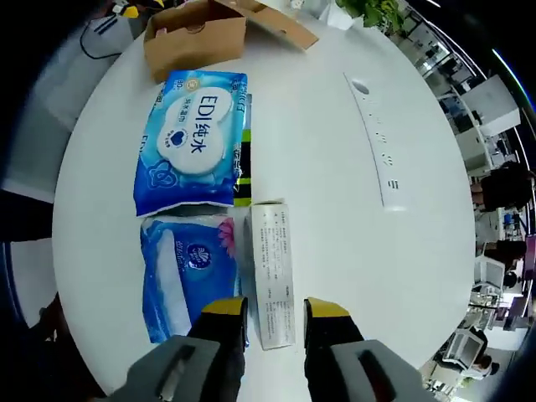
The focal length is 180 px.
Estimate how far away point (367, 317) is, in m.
0.197
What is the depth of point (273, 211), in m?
0.125
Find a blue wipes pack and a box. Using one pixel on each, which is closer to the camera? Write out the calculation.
Blue wipes pack: at (188, 161), depth ≈ 14.4 cm
Box: at (269, 218), depth ≈ 12.4 cm
Depths: 12.4 < 14.4
Closer to the camera: box
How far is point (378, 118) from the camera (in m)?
0.252
